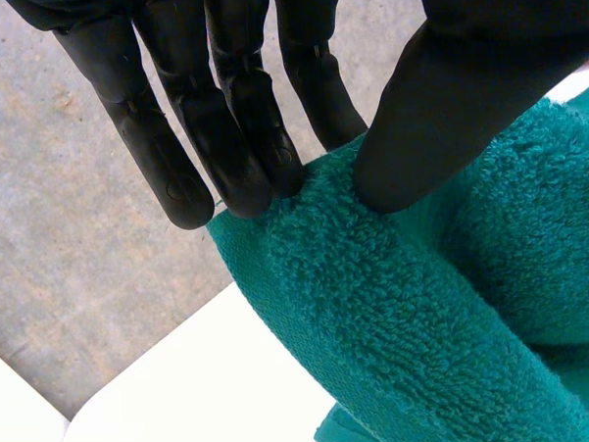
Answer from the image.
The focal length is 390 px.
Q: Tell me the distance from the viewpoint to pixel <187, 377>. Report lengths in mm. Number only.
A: 496
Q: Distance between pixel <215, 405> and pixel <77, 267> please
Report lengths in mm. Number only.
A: 373
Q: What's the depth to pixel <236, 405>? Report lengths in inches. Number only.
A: 14.9
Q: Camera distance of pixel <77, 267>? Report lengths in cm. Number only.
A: 62.8
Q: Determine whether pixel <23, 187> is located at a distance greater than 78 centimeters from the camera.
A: no
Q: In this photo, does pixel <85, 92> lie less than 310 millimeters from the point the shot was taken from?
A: no
